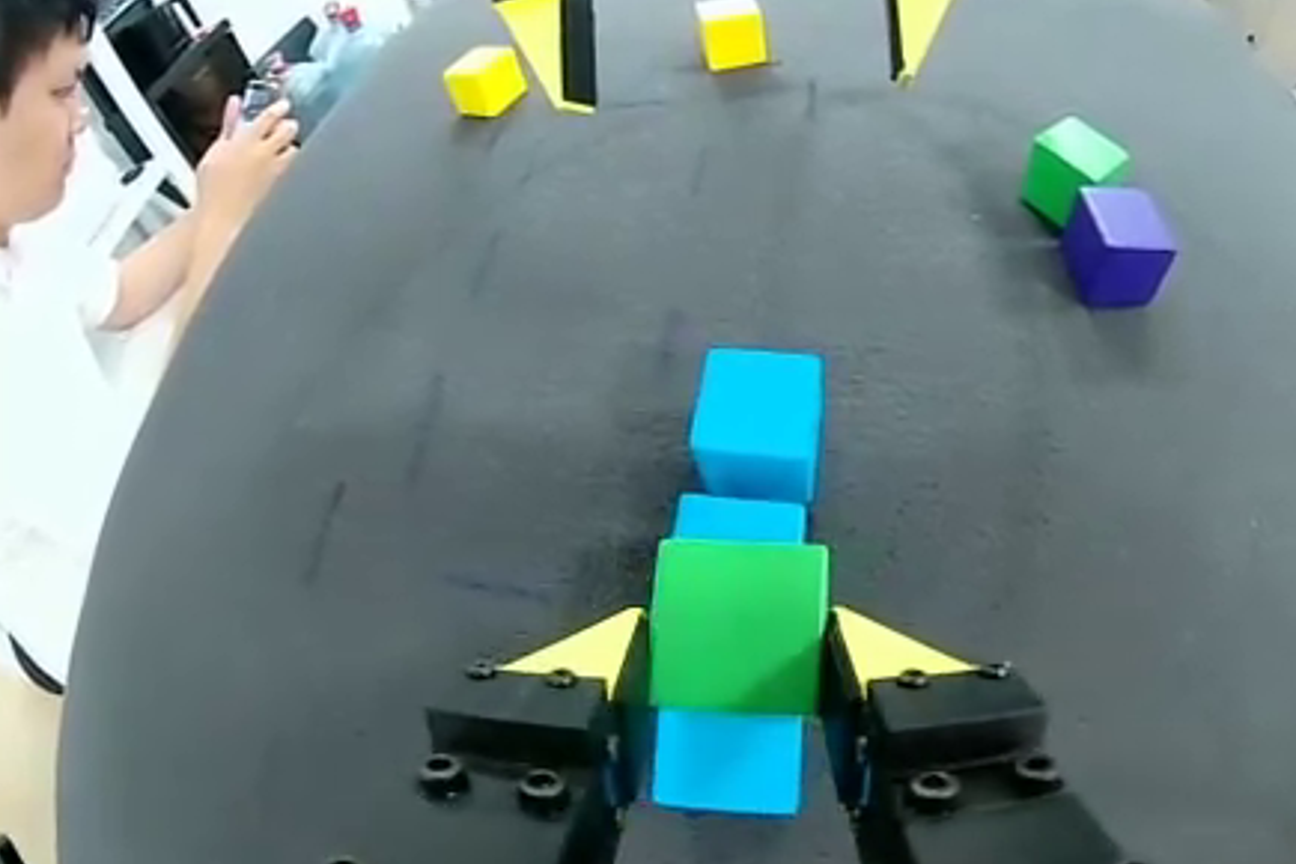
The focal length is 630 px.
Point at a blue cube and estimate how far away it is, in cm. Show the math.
Pixel: (761, 397)
Endpoints: (692, 419), (820, 431)
Size in pixels = sqrt((820 - 692)**2 + (431 - 419)**2) = 129 px
Physical size ~ 3.2 cm
Distance = focal length * physical size / size in pixels = 630 * 3.2 / 129 = 15.6 cm
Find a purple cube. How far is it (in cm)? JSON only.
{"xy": [1118, 245], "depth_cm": 17.3}
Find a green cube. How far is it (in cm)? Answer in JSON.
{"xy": [737, 603], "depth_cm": 10.4}
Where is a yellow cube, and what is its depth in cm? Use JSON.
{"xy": [484, 81], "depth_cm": 29.0}
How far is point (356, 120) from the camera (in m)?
0.343
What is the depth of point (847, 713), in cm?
8.2
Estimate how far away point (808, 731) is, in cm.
14.0
